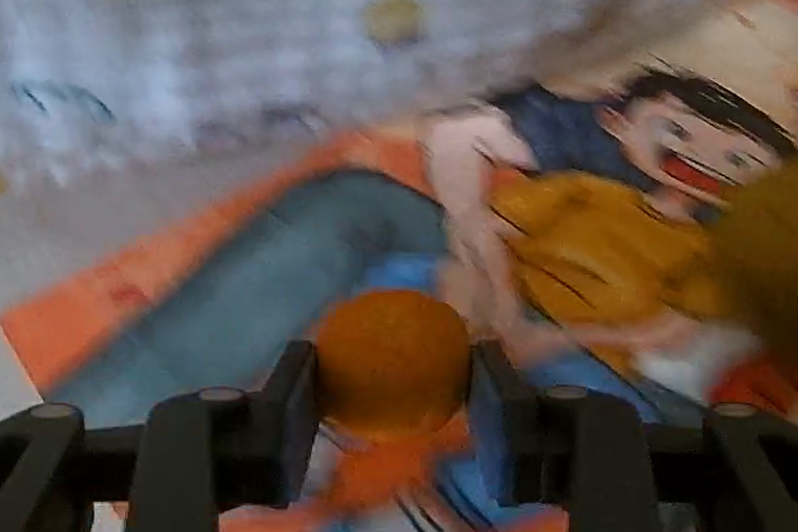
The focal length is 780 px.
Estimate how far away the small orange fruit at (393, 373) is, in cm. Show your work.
True size ≈ 2.8 cm
Edge pixels: (387, 291), (398, 437)
Apparent size = sqrt((398 - 387)^2 + (437 - 291)^2) = 146 px
Distance from the camera = focal length * true size / apparent size = 780 * 2.8 / 146 = 15.0 cm
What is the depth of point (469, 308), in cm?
19.2
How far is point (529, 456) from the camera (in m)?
0.100
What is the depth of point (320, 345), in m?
0.143
